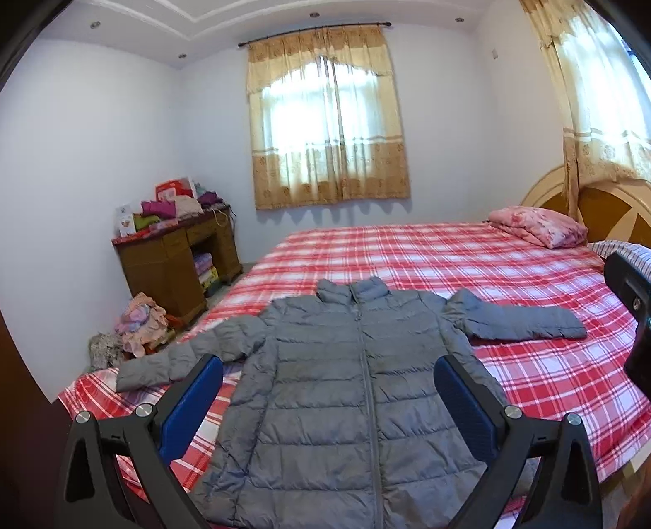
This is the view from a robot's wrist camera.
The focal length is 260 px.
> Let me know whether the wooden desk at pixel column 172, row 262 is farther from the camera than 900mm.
Yes
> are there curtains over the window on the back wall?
Yes, curtains are hanging over that window.
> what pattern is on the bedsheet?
It has a red and white plaid pattern.
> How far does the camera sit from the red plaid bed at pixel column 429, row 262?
Approximately 910mm
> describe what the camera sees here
A grey puffer jacket is spread out on a bed in a white-walled bedroom, with a cluttered desk in the corner and gripper jaws in the foreground.
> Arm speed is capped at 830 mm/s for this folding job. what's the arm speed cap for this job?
The arm speed cap is 830 mm/s.
